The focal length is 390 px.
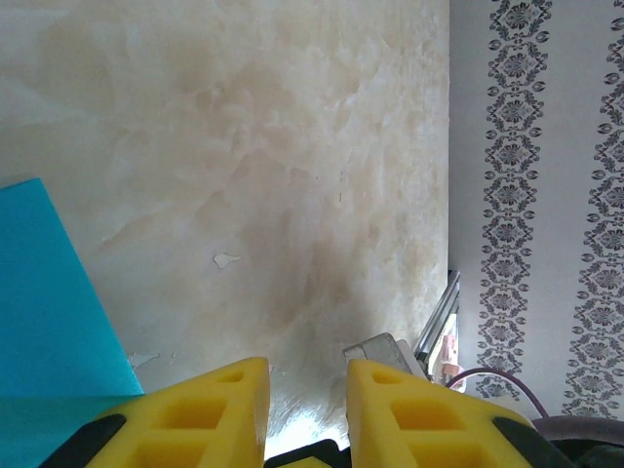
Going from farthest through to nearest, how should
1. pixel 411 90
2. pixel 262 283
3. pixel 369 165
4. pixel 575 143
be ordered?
pixel 575 143, pixel 411 90, pixel 369 165, pixel 262 283

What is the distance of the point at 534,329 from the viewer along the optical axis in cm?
60.5

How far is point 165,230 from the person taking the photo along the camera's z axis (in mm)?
143

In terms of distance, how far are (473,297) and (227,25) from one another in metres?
0.606

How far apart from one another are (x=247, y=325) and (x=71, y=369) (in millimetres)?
85

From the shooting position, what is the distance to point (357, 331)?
0.998 feet

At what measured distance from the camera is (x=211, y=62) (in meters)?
0.156

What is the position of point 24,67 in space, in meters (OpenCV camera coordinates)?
(-0.075, -0.045, 0.101)

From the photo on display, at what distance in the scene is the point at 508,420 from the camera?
0.063m

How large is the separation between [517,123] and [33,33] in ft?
1.875

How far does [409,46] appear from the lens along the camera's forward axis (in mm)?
358

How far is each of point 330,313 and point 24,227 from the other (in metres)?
0.193

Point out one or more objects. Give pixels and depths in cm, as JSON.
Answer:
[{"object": "paper", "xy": [39, 292], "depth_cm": 10.6}]

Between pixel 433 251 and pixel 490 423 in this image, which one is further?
pixel 433 251

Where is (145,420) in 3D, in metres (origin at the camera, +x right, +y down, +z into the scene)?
(-0.026, 0.030, 0.063)

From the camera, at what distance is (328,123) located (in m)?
0.239

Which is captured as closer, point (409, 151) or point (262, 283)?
point (262, 283)

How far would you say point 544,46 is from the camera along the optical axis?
48.7 centimetres
